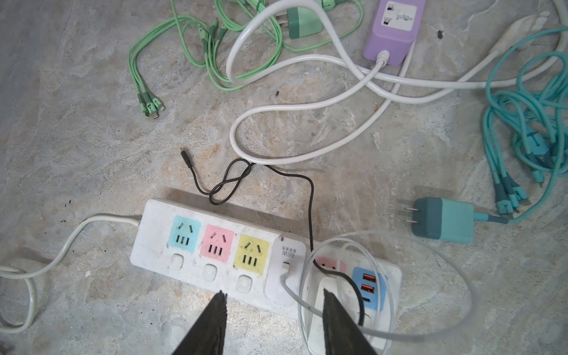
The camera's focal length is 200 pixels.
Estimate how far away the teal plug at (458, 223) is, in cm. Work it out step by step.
True size: about 4.0 cm
Edge pixels: (456, 242), (462, 202)
Apparent size = sqrt((462 - 456)^2 + (242 - 202)^2) = 40 px
Distance = focal length * true size / apparent size = 200 * 4.0 / 40 = 20.0 cm
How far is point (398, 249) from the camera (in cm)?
23.3
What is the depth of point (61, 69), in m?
0.333
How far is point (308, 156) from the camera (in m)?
0.256
